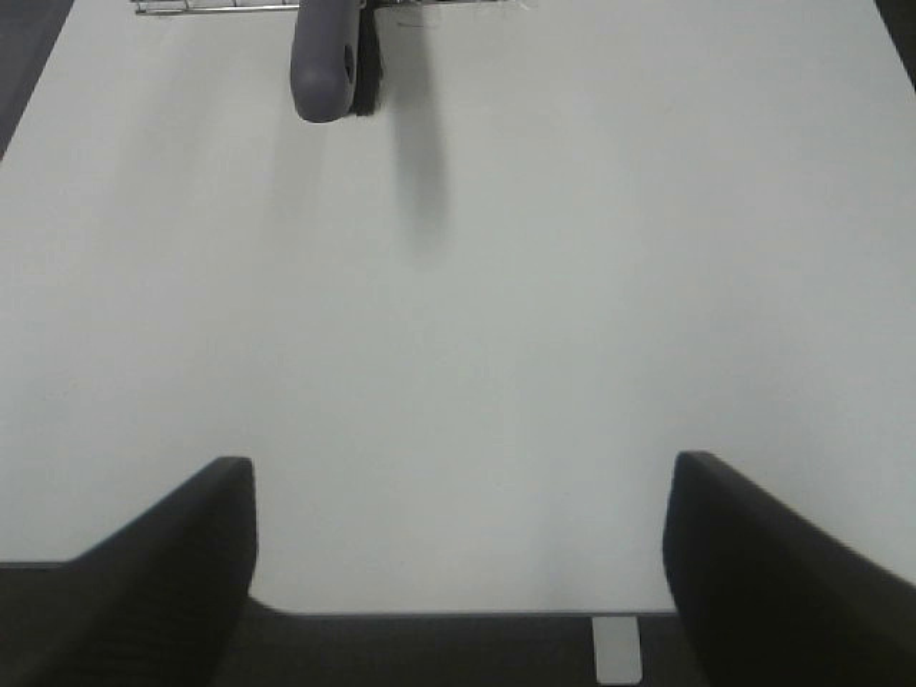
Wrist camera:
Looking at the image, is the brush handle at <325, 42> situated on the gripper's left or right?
left
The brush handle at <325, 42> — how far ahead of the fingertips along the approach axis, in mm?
255 mm
